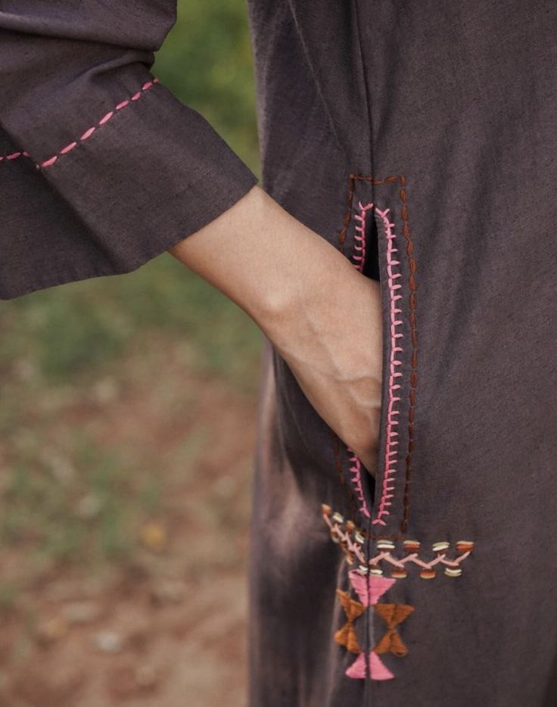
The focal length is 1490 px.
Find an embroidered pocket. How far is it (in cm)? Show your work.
Location: (397, 421)
Edge pixels: (382, 678), (386, 179)
Span in the image = sqrt((386 - 382)^2 + (678 - 179)^2) = 499 px
Actual span ≈ 26.5 cm
Distance = focal length * actual span / span in the image = 1490 * 26.5 / 499 = 79.1 cm
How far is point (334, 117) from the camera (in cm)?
78.8
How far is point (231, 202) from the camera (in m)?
0.76
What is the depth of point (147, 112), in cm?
75.1
